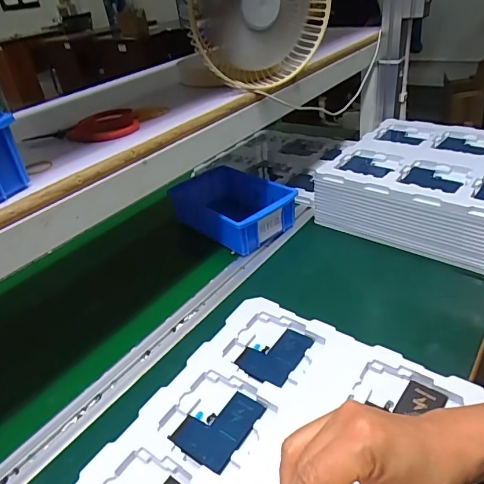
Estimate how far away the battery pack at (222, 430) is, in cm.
39.3
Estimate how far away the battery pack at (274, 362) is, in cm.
45.5
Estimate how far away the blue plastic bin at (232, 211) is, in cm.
70.4
